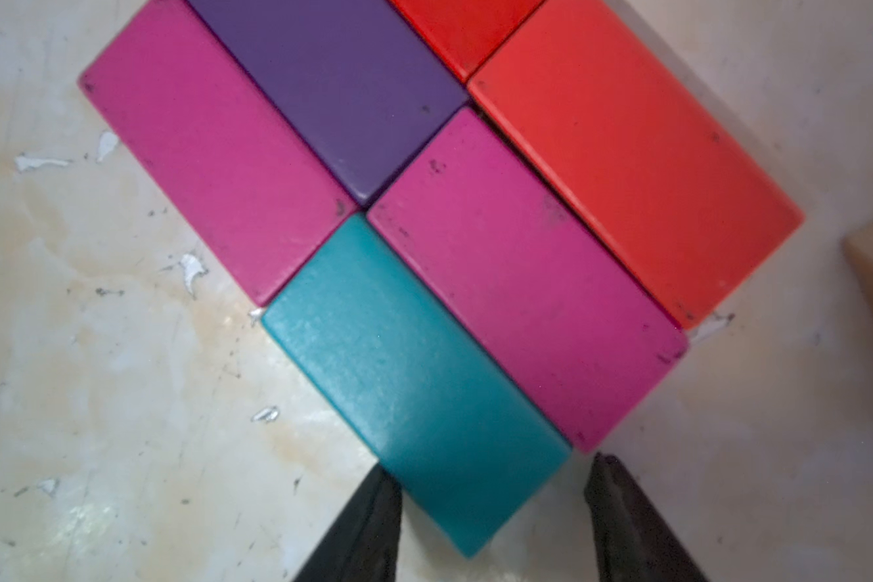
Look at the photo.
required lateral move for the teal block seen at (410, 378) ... Left
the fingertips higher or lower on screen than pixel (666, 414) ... Lower
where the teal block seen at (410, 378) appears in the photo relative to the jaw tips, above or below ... Above
